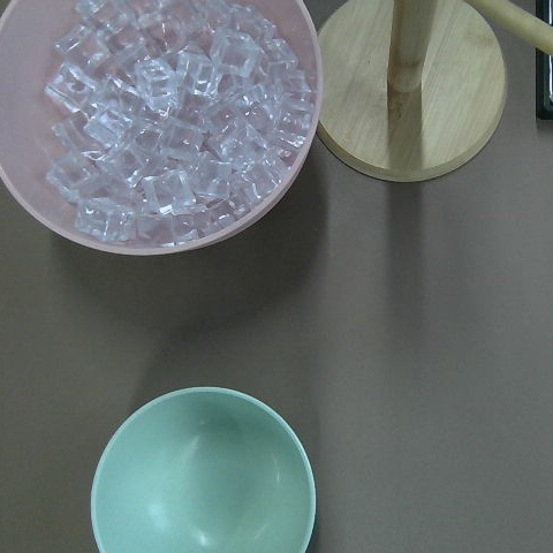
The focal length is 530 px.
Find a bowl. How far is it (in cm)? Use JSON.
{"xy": [204, 471], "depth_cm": 37.5}
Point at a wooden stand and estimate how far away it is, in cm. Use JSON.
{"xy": [414, 68], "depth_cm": 35.8}
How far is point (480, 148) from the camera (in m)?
0.396
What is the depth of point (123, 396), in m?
0.385
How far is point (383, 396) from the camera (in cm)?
38.0
